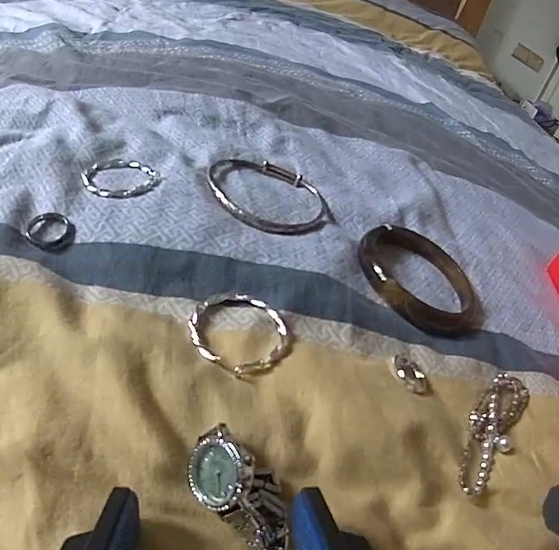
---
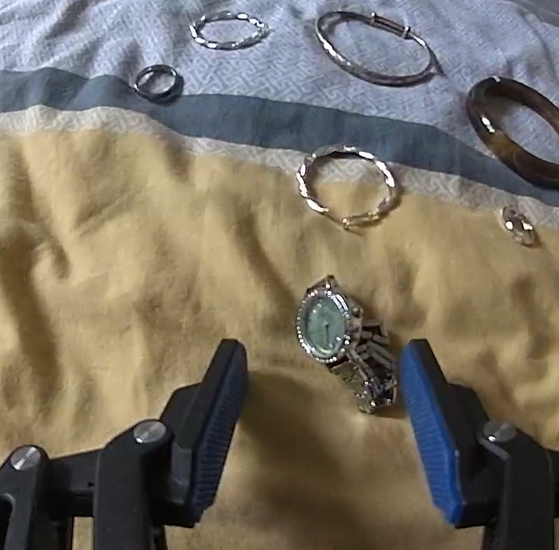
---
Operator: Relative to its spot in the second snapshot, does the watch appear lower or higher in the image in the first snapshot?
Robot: lower
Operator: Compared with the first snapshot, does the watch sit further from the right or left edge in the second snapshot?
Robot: left
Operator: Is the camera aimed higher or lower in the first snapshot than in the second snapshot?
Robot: higher
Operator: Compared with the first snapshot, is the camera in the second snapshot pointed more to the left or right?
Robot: left
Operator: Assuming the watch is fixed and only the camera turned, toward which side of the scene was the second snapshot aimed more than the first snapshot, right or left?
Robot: left
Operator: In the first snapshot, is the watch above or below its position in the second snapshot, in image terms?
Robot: below
